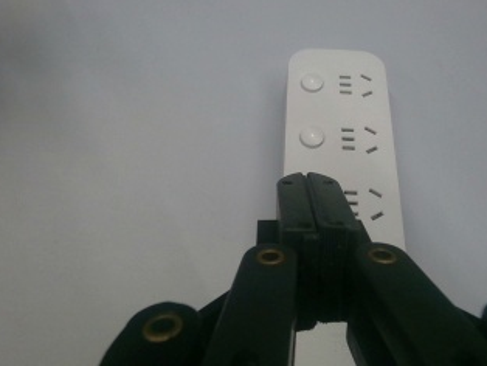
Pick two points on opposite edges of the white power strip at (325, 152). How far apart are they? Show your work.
Real size ≈ 6.7 cm
Edge pixels: (284, 157), (393, 145)
Size in the image = √((393 - 284)² + (157 - 145)²) = 110 px
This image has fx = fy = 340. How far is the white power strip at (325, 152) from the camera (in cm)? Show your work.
Depth = focal length · real size / size in the image = 340 · 6.7 / 110 = 20.7 cm
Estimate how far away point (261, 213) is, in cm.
21.9
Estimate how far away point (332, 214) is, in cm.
8.6
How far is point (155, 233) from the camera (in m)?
0.213
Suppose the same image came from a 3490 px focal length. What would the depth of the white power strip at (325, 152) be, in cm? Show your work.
Depth = focal length · real size / size in the image = 3490 · 6.7 / 110 = 212.6 cm
